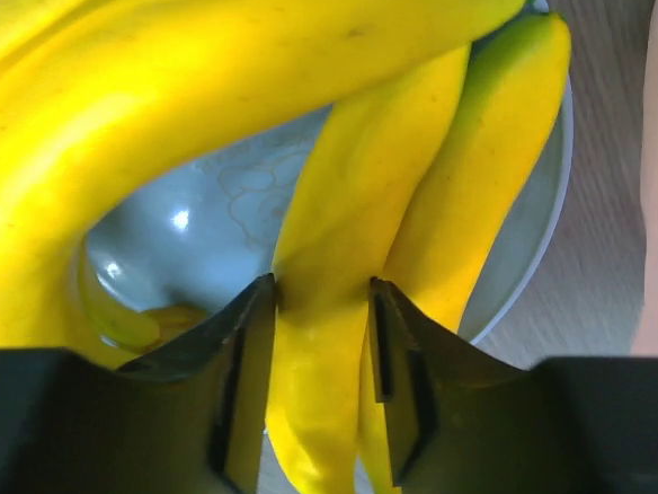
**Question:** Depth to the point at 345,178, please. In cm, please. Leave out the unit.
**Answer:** 12.7

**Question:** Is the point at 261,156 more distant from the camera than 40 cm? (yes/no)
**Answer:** No

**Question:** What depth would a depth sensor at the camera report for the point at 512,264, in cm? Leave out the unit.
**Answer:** 19.5

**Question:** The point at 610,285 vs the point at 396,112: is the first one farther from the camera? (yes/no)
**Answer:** Yes

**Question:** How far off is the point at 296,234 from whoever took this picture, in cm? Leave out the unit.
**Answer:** 13.5

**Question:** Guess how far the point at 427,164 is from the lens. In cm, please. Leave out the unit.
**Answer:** 13.1

